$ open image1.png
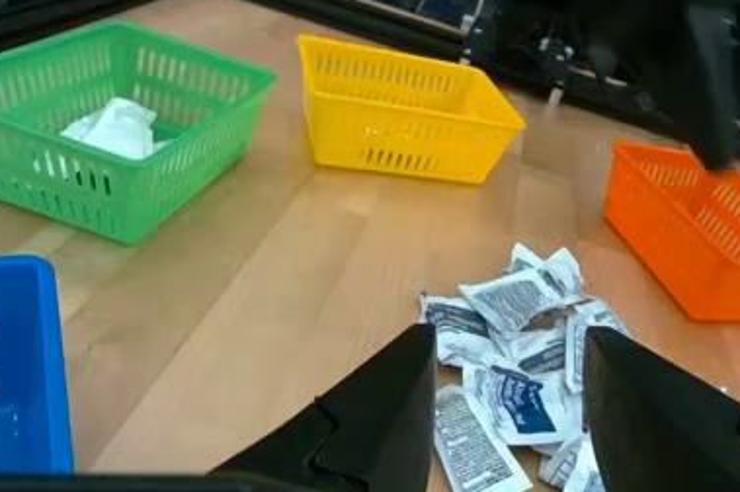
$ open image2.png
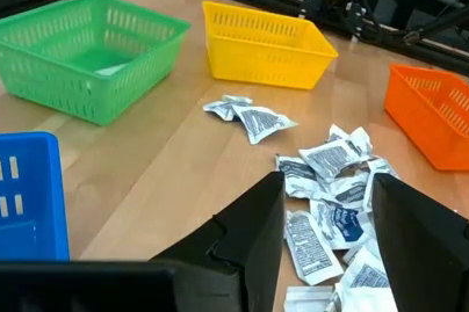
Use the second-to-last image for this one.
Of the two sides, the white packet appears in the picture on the right.
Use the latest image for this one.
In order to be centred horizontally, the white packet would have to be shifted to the left.
